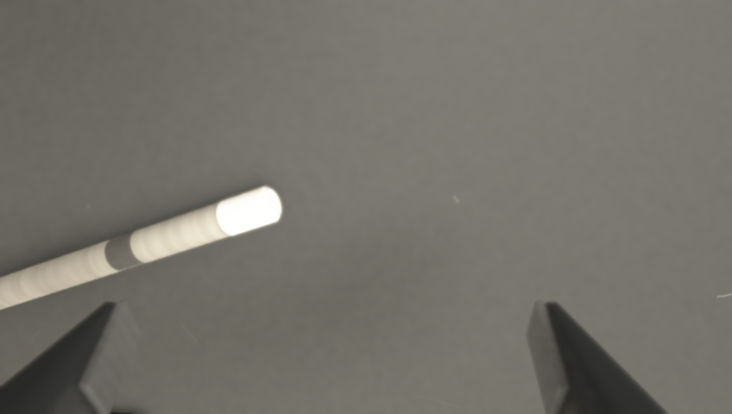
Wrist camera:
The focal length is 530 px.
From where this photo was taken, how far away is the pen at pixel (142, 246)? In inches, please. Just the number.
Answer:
5.6
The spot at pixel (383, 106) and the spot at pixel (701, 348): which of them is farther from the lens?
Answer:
spot at pixel (701, 348)
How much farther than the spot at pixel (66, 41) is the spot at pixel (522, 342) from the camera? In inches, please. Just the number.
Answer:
2.8
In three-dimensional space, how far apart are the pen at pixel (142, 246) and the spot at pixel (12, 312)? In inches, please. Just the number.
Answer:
2.9
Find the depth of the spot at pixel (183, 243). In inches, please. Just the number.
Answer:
5.5
